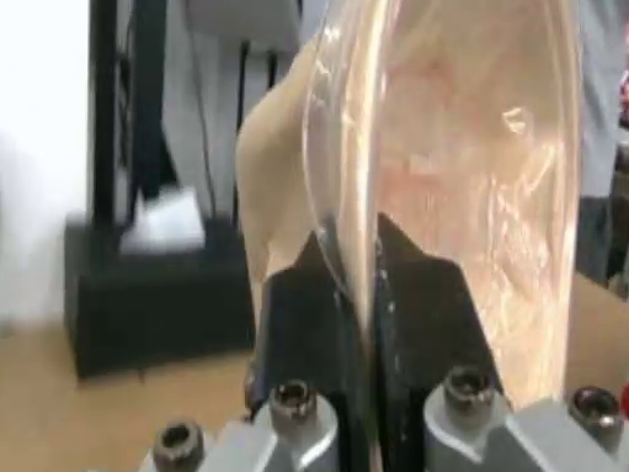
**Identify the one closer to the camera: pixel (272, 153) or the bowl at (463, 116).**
pixel (272, 153)

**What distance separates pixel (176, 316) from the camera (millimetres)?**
651 millimetres

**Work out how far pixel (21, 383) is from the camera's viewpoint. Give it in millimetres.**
612 millimetres

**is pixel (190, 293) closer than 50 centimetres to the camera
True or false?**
false

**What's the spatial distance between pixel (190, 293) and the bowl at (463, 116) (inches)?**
19 inches

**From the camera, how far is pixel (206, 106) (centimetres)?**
279 centimetres

